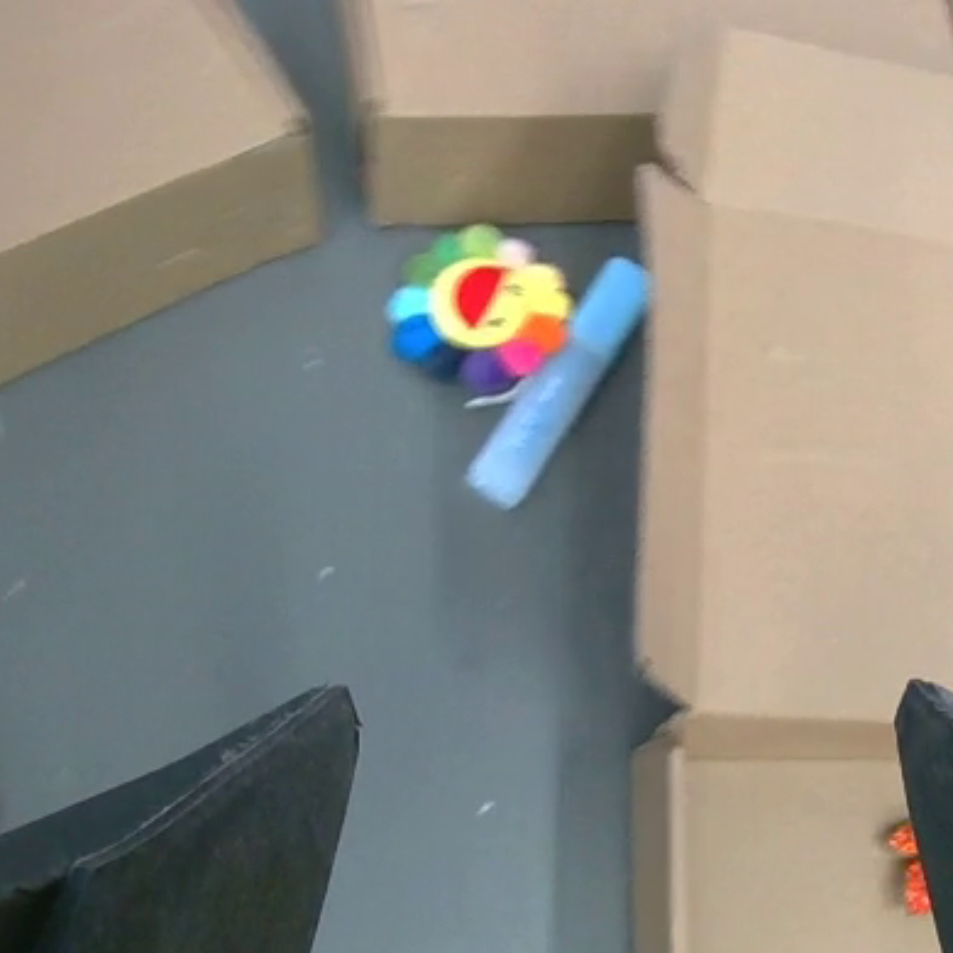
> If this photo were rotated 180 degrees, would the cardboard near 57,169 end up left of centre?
no
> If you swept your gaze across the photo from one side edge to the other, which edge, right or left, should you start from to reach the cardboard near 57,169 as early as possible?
left
